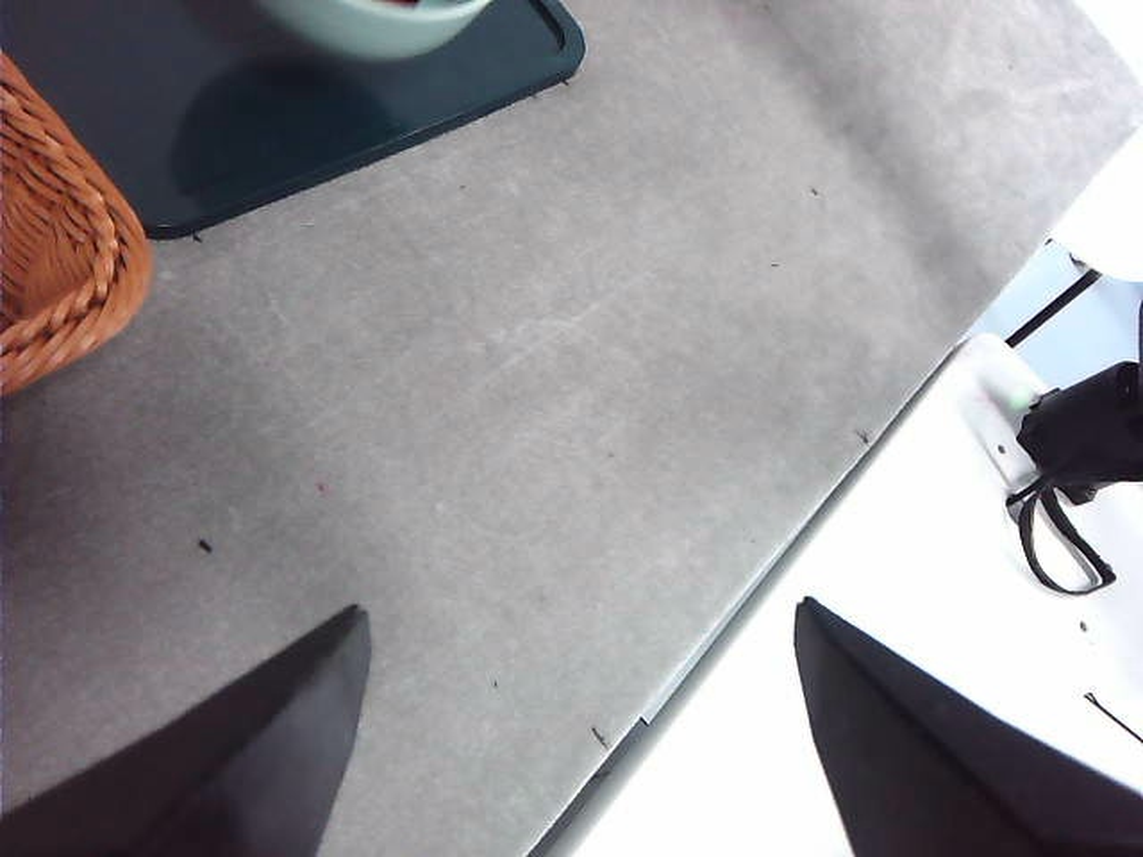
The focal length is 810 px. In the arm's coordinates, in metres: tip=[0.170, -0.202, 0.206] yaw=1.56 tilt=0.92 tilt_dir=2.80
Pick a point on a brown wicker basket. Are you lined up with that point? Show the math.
Brown wicker basket: at (74, 241)
Spot straight below the gripper: (378, 760)
Error right in the picture ≈ -0.116 m
Error up in the picture ≈ 0.134 m
Picture right, in the arm's axes = (cos(yaw), sin(yaw)) = (cos(1.56), sin(1.56)) = (0.011, 1.000)
Picture up, in the arm's axes = (-sin(yaw), cos(yaw)) = (-1.000, 0.011)
Move = error right × picture right + error up × picture up = -0.116 × (0.011, 1.000) + 0.134 × (-1.000, 0.011) = (-0.135, -0.115) m
Target = tip + move = (0.170, -0.202) + (-0.135, -0.115) = (0.035, -0.317) m
Length of the move = √((-0.135)² + (-0.115)²) = 0.177 m
Lined up (within 0.02 m)? 0.177 ≥ 0.02, so no
